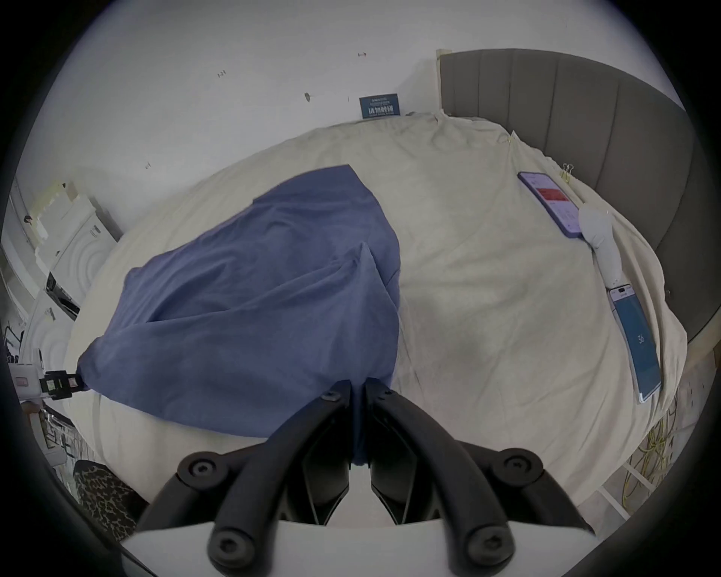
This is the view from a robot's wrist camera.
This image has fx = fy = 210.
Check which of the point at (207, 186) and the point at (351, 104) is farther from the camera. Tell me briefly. The point at (351, 104) is the more distant one.
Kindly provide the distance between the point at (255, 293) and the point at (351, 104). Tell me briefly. 0.978 m or so.
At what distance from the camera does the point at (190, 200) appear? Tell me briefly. That's 0.568 m.
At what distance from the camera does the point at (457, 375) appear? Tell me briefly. The depth is 0.153 m.
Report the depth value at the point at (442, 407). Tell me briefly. Roughly 0.142 m.
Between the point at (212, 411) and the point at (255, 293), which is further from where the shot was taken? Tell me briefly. The point at (255, 293) lies farther out.
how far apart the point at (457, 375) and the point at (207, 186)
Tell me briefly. About 0.928 m.
